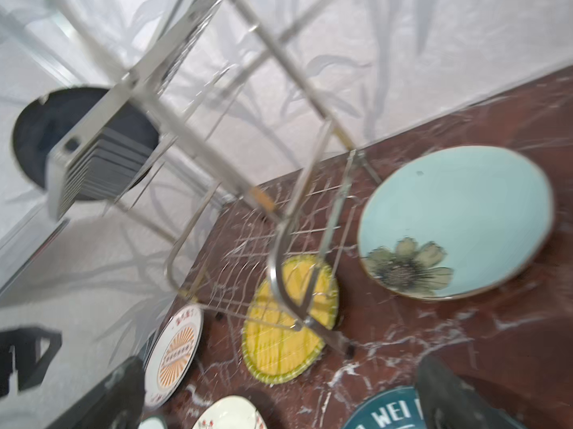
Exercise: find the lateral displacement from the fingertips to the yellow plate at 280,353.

8 mm right

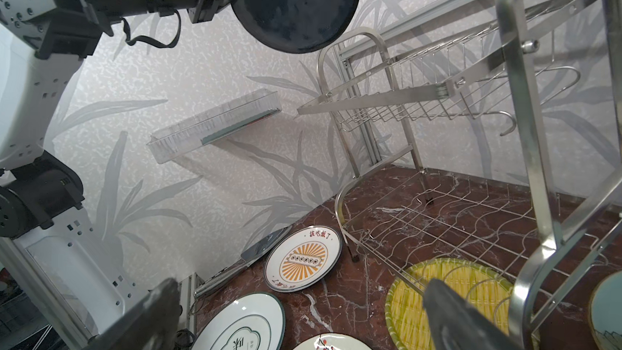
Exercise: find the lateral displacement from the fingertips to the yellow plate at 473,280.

268 mm right

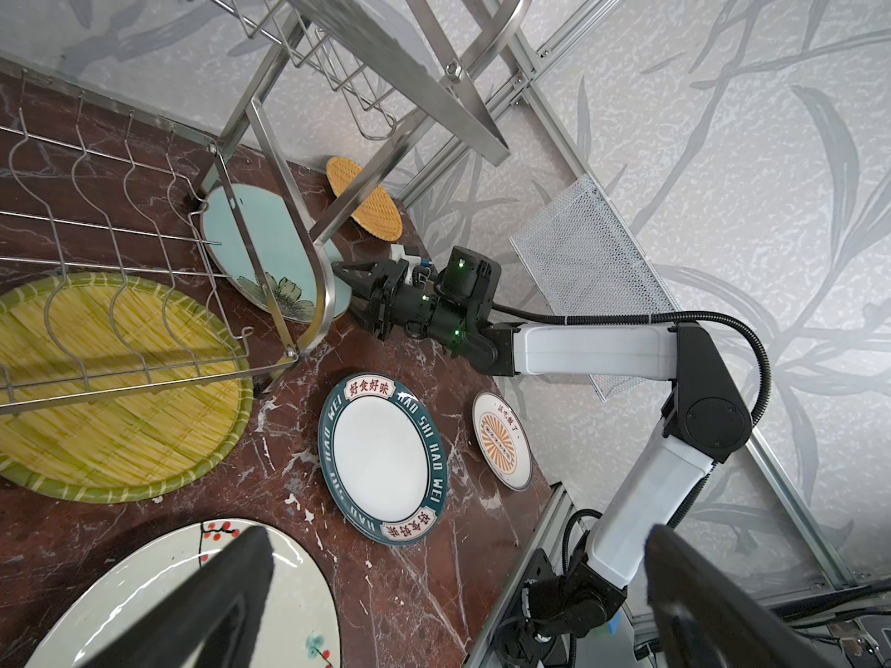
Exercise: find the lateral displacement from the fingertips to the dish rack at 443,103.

4 mm left

